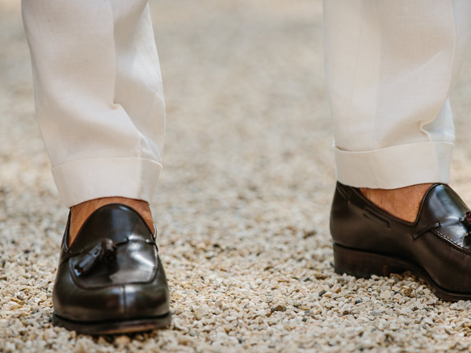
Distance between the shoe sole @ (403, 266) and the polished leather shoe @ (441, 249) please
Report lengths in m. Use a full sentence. Going straight from the shoe sole @ (403, 266) to the polished leather shoe @ (441, 249) covers 0.073 meters.
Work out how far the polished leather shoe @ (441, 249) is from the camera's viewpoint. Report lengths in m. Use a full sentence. The polished leather shoe @ (441, 249) is at a depth of 1.026 meters.
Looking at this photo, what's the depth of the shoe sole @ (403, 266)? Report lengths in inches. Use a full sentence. Along the camera's viewing axis, the shoe sole @ (403, 266) is 42.8 inches out.
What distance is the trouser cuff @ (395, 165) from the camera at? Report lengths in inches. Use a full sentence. In camera coordinates, the trouser cuff @ (395, 165) has a depth of 41.1 inches.
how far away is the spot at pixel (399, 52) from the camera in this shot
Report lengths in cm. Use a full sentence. The spot at pixel (399, 52) appears at a camera distance of 102.3 centimeters.
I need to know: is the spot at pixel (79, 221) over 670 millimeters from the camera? yes
